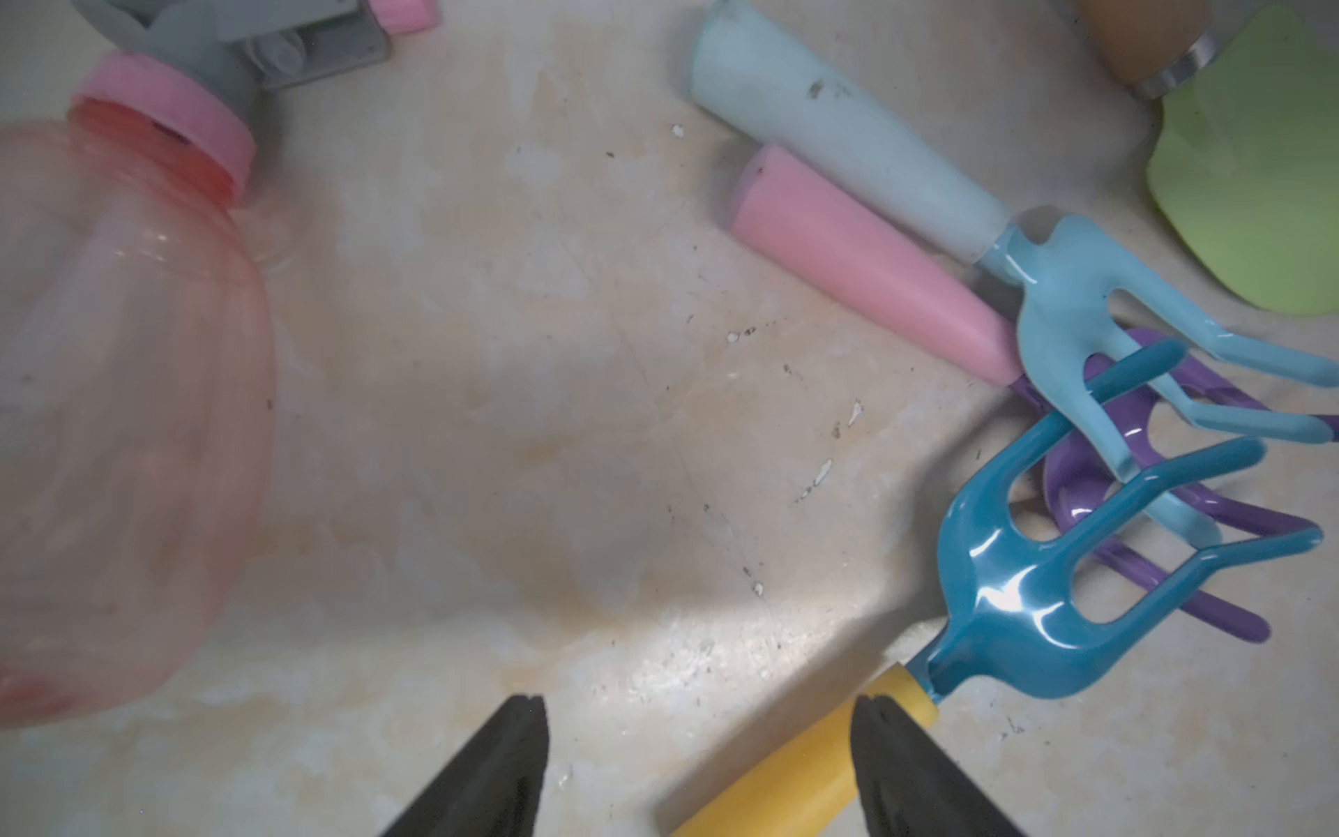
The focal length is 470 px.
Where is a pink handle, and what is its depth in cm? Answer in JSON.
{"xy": [797, 219], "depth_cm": 13.1}
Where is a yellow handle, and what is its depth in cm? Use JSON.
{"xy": [788, 797], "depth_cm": 14.5}
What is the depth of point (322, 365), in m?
0.144
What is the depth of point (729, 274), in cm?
15.2
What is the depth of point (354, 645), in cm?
14.8
